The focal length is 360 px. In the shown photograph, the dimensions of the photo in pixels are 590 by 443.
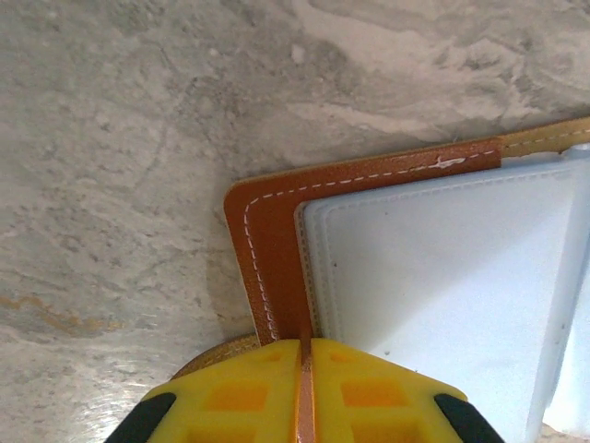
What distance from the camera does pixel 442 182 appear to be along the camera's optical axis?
0.075 metres

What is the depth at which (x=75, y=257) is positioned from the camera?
0.255ft

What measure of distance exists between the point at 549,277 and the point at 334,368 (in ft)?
0.191

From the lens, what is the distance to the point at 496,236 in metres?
0.081

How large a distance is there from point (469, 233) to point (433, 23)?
0.043 metres

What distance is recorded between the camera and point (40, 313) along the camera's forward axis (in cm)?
8.3

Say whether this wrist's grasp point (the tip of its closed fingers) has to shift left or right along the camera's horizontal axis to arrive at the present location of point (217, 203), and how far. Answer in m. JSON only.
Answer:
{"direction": "left", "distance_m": 0.019}

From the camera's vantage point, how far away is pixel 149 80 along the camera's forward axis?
2.52 inches

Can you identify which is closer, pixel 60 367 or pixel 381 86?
pixel 381 86

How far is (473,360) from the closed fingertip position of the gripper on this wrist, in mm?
46

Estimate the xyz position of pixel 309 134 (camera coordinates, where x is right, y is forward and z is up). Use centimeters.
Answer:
(0.2, 7.2, 1.7)

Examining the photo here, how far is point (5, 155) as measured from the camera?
0.066 m

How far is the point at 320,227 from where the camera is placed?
0.076 meters

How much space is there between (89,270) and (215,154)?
0.039 metres

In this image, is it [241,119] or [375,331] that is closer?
[241,119]

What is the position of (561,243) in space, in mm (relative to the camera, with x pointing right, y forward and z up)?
(61, 83, -5)

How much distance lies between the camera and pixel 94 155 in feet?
0.225

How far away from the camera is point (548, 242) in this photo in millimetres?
83

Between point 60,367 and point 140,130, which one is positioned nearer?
point 140,130

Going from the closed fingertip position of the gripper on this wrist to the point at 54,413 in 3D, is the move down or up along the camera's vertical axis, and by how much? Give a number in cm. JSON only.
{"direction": "down", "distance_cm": 1.7}

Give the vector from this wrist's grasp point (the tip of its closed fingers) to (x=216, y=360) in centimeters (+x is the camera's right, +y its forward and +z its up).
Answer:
(-2.3, -0.1, 0.0)

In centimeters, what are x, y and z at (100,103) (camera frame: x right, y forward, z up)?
(-3.6, 6.5, 2.1)
